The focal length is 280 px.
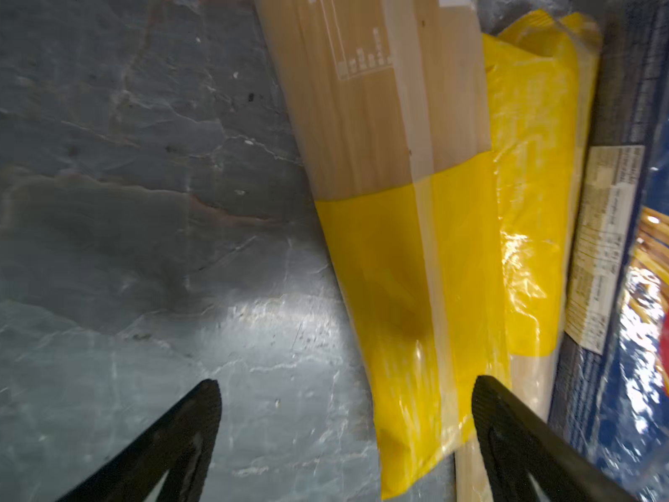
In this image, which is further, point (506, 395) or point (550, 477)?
point (506, 395)

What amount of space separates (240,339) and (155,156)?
0.078 metres

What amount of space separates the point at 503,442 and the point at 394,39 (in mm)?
114

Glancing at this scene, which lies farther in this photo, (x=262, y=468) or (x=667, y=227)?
(x=262, y=468)

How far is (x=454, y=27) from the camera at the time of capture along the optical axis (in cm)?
8.8

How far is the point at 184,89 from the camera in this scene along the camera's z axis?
10.0 cm

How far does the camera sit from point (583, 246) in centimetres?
14.1

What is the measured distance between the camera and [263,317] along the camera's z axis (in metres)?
0.132

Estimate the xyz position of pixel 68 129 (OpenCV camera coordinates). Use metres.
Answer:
(-0.086, -0.037, 0.094)

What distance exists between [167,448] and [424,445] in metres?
0.107

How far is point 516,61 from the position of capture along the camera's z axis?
4.38 inches

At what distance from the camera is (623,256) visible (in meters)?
0.127

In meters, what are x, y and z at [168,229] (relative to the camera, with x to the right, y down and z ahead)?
(-0.063, -0.008, 0.111)

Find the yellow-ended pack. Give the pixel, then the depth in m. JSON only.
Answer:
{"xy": [403, 260], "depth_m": 0.103}

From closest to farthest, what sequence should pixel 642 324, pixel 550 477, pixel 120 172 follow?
pixel 550 477, pixel 120 172, pixel 642 324

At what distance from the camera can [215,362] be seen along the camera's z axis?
0.131 m

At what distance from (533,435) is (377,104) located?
93 millimetres

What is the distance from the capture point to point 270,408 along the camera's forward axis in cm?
14.6
